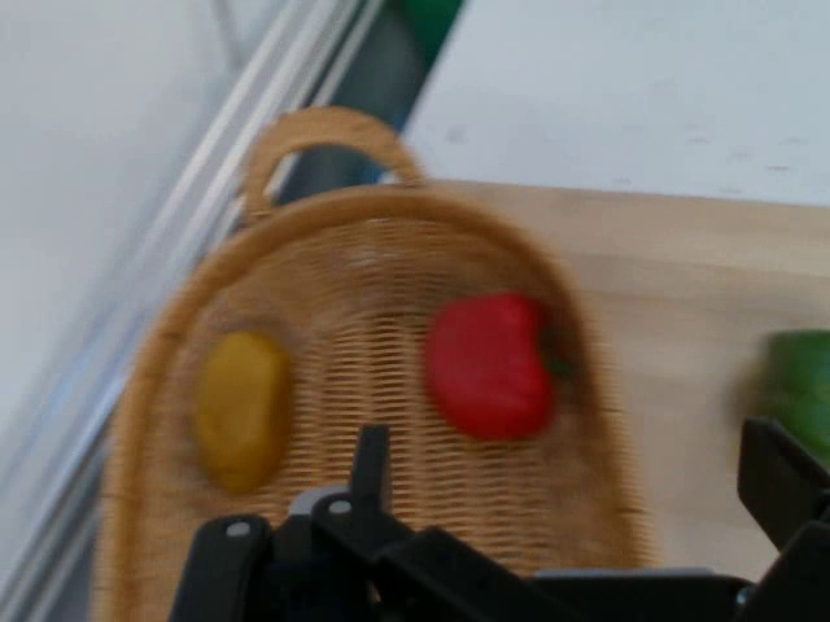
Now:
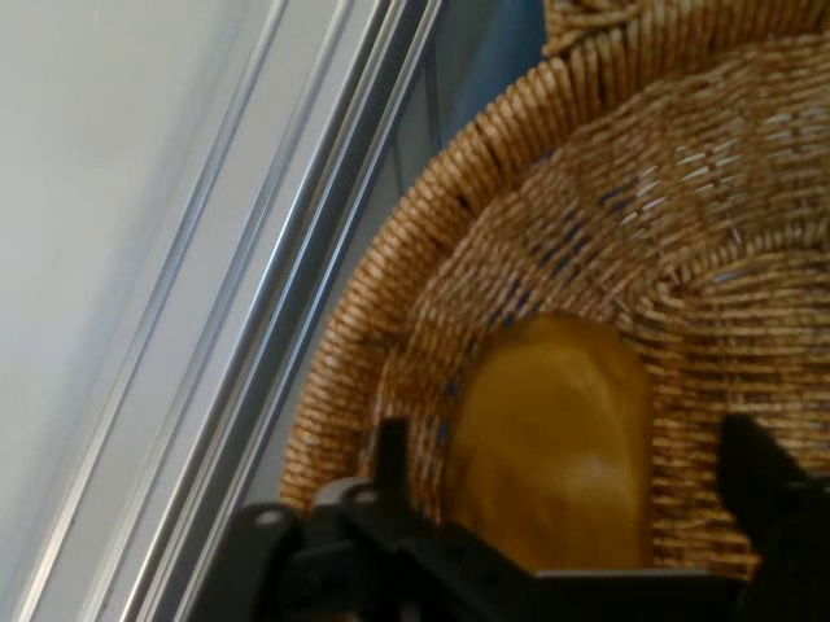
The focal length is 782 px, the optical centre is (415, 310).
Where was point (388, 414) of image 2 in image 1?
[171, 373]
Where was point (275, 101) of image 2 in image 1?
[154, 266]
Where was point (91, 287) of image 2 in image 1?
[30, 362]
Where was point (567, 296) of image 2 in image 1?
[265, 333]
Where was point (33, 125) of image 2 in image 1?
[17, 265]
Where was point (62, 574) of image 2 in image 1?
out of view
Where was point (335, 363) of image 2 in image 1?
[146, 340]
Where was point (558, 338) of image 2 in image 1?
[244, 335]
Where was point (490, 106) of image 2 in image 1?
[222, 243]
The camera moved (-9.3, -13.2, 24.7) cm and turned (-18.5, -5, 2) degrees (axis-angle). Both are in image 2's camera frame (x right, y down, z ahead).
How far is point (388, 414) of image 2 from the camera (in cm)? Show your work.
In image 1: (171, 373)
Lens distortion: small
Without the rotation = (171, 373) rotated by (18.5, 5, -2) degrees = (237, 125)
Shift in y = 125 - 414 = -289 px
Pixels from centre = 125 - 310 = -185 px
Depth = (focal length * move down - pixels from centre * move ahead) / shift = (782 * (-13.2) - (-185) * 24.7) / (-289) = (-10322.4 - (-4569.5)) / (-289) = -5752.9 / (-289) = 19.9 cm
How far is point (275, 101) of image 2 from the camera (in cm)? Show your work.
In image 1: (154, 266)
Lens distortion: small
Without the rotation = (154, 266) rotated by (18.5, 5, -2) degrees = (207, 12)
Shift in y = 12 - 101 = -89 px
Pixels from centre = 12 - 310 = -298 px
Depth = (focal length * move down - pixels from centre * move ahead) / shift = (782 * (-13.2) - (-298) * 24.7) / (-89) = (-10322.4 - (-7360.6)) / (-89) = -2961.8 / (-89) = 33.3 cm
